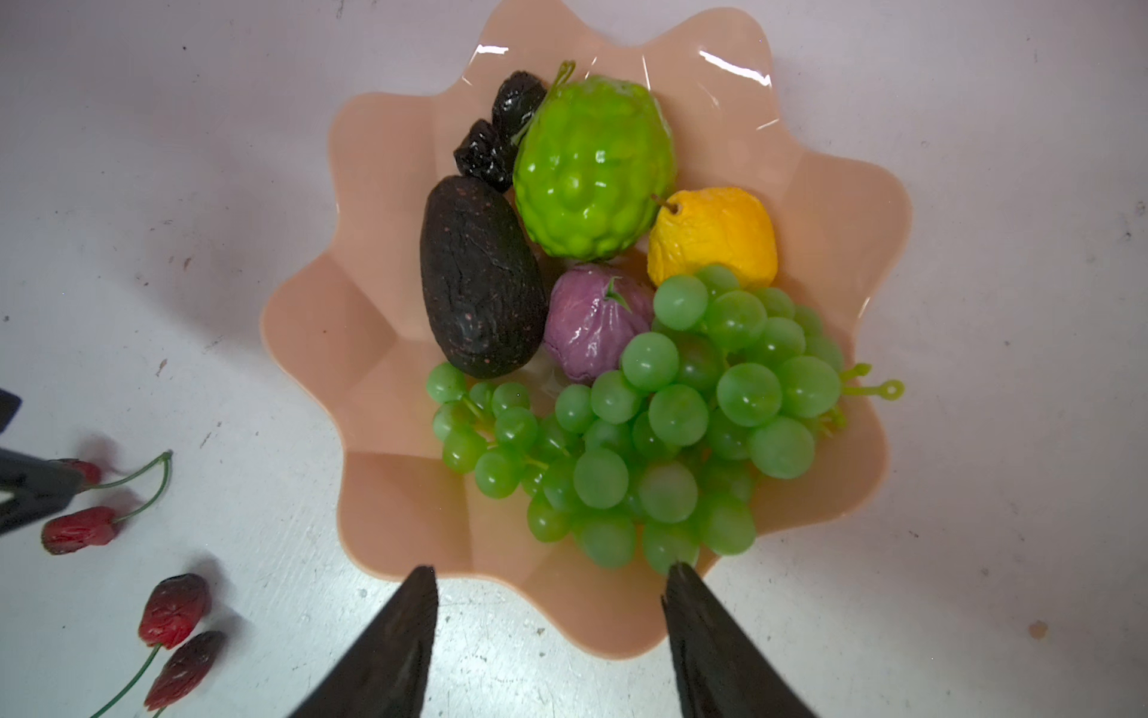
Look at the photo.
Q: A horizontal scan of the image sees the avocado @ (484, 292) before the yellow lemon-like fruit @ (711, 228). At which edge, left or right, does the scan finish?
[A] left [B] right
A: B
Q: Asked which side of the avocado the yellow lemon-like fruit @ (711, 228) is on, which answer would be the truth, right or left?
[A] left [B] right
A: B
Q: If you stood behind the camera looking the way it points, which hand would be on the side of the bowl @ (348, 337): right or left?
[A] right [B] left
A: B
